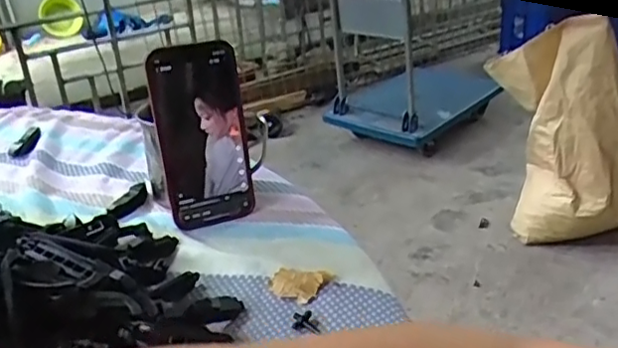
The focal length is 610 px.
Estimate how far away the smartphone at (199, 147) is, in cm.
52.6
